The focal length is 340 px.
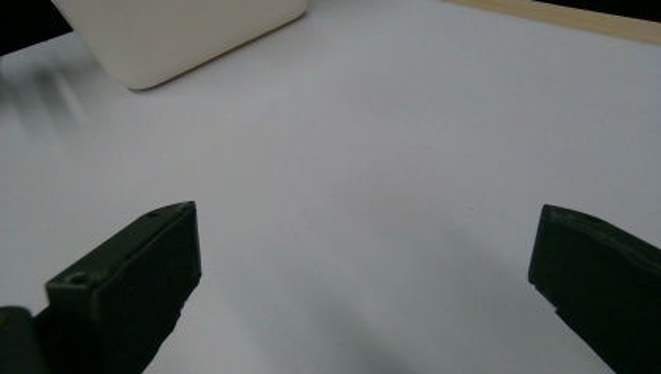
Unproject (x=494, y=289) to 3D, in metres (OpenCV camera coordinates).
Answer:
(0.079, 0.048, 0.159)

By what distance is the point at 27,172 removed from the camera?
0.931ft

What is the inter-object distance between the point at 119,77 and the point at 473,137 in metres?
0.326

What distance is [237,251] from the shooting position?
7.77 inches

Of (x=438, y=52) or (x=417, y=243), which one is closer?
(x=417, y=243)

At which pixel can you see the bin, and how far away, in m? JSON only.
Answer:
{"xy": [180, 30], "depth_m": 0.328}

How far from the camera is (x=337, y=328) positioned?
0.524ft

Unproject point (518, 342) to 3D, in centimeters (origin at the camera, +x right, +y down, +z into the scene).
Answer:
(8.1, 6.6, 14.3)

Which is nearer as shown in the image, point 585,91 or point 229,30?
point 585,91

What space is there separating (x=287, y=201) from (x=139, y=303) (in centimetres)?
15.2

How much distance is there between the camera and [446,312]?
0.156 metres

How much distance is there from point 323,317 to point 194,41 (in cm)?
30.7

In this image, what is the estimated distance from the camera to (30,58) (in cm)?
45.1

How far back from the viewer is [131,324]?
64 mm

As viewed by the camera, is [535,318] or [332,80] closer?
[535,318]

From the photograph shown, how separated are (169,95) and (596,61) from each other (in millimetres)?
379

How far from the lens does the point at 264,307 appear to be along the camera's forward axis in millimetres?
172

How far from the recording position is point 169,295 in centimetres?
7.5
